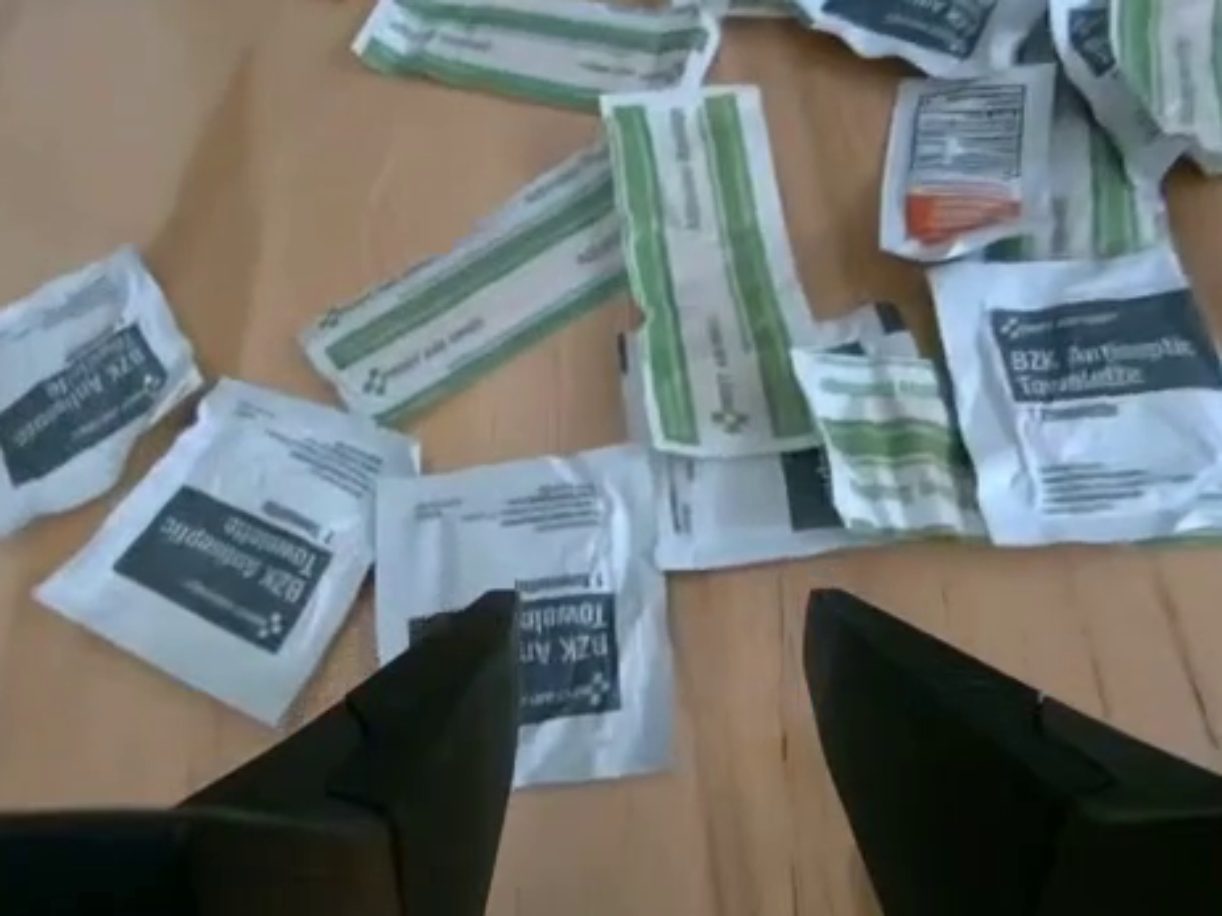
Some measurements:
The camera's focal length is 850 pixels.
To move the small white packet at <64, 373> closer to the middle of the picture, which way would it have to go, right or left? Right.
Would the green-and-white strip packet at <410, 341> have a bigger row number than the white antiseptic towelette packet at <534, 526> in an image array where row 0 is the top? No.
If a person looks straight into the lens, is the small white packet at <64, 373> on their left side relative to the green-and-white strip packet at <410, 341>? No.
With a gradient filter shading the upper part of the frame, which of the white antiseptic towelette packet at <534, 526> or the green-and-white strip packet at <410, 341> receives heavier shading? The green-and-white strip packet.
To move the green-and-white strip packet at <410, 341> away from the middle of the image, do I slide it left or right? Left.
